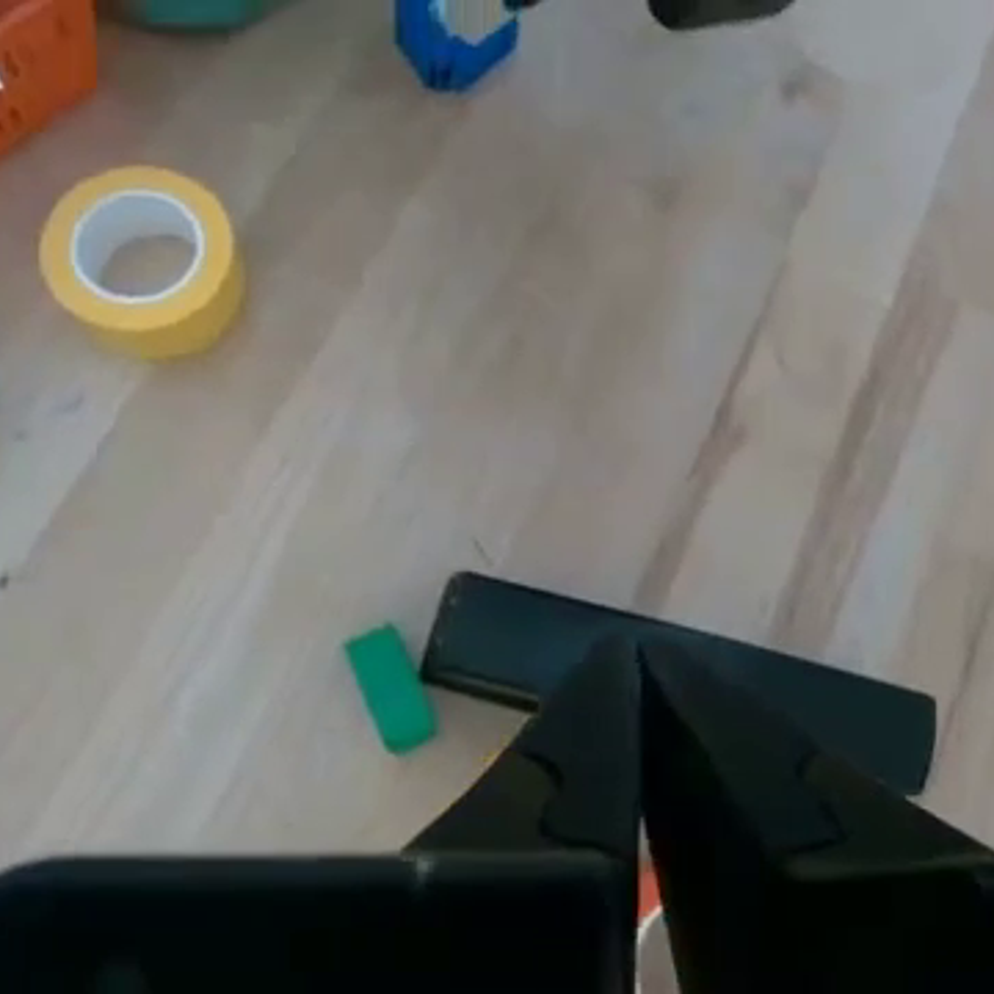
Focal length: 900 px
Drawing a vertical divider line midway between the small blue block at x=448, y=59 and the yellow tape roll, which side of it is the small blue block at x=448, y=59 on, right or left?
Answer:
right
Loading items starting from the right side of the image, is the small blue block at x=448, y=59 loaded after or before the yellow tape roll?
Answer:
before
